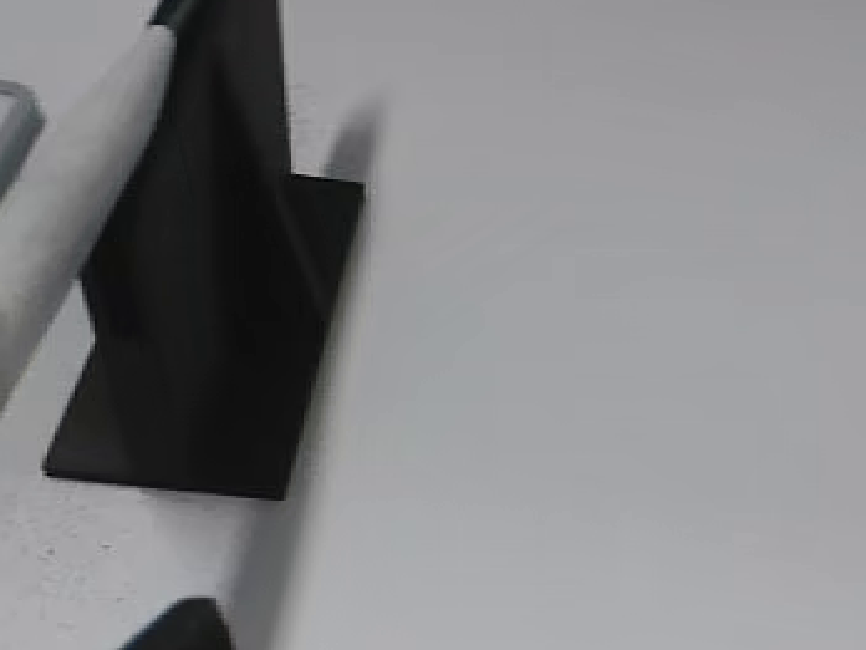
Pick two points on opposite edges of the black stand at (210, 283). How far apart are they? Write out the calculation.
Actual size ≈ 16.6 cm
Endpoints: (157, 487), (278, 27)
Size in pixels = √((278 - 157)² + (487 - 27)²) = 476 px
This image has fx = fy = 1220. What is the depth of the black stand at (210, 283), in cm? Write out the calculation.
Depth = focal length · actual size / size in pixels = 1220 · 16.6 / 476 = 42.5 cm
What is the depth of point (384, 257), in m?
0.476
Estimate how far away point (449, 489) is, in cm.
41.4
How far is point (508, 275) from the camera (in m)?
0.478
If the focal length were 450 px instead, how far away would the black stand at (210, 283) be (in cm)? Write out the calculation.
Depth = focal length · actual size / size in pixels = 450 · 16.6 / 476 = 15.7 cm
